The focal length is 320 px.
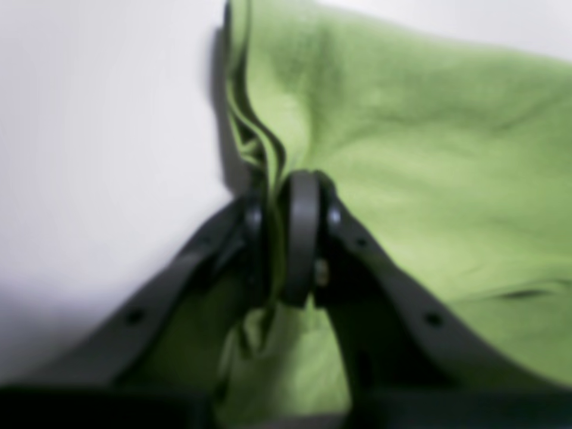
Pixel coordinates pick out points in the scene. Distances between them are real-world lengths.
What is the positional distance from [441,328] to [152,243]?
0.346ft

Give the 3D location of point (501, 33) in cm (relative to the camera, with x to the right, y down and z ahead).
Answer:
(9.1, -7.7, 13.6)

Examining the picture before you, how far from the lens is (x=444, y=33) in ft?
0.425

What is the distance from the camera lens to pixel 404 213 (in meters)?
0.135

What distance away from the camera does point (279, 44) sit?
110 mm

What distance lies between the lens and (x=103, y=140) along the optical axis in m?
0.113

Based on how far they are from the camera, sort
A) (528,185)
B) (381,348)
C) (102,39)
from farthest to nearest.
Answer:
1. (528,185)
2. (102,39)
3. (381,348)

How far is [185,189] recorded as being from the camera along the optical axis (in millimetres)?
124

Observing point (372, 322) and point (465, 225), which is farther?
point (465, 225)

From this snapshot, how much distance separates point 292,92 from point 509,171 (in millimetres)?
102

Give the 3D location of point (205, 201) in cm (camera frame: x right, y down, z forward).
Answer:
(-3.1, -0.5, 12.7)

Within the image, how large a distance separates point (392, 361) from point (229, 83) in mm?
98

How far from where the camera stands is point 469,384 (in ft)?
0.163

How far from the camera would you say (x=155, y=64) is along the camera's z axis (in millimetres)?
111

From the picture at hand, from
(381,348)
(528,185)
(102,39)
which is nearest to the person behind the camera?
(381,348)

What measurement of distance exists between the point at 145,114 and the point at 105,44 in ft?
0.078

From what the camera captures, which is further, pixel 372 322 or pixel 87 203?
pixel 87 203

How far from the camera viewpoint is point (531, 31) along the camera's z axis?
0.139 metres

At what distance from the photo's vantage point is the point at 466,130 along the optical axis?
0.133m

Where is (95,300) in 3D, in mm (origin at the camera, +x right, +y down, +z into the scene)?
(-76, 34, 128)

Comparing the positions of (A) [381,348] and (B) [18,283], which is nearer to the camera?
(A) [381,348]

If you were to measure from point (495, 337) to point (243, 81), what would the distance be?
15.9cm
